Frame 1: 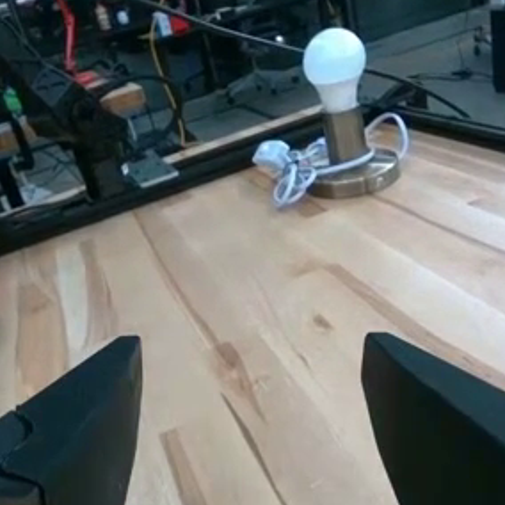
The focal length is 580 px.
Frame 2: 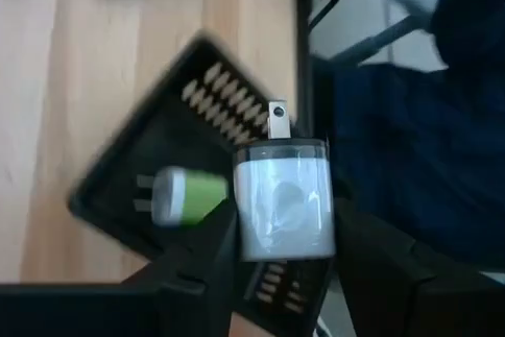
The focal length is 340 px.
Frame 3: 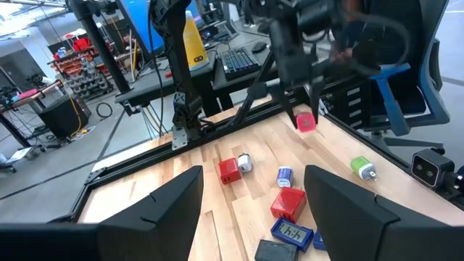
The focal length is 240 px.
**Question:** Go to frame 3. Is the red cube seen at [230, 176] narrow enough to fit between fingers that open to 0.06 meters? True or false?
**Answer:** True.

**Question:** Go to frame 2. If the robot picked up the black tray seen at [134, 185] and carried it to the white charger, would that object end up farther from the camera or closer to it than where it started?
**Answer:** Closer.

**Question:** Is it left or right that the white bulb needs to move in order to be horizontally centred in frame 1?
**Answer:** Left.

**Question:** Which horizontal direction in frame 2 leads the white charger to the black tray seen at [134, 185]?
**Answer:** Left.

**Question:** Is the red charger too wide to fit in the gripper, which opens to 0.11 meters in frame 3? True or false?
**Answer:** False.

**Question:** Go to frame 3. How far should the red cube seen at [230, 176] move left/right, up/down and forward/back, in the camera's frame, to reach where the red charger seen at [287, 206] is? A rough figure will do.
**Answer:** Right by 0.10 meters / down by 0.03 meters / back by 0.14 meters.

